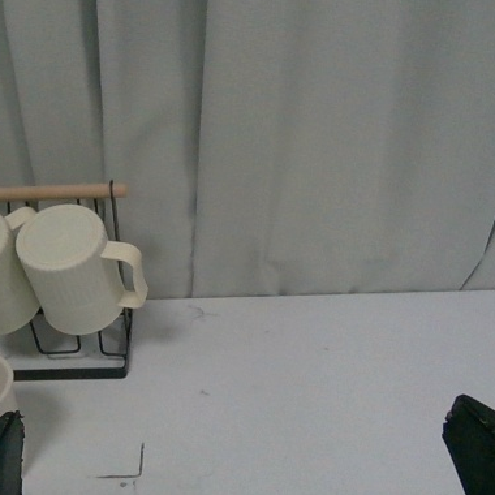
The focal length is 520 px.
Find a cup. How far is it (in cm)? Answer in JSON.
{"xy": [68, 255], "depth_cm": 41.9}
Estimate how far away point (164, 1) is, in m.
0.446
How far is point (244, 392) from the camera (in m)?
0.496
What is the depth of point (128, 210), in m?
0.557
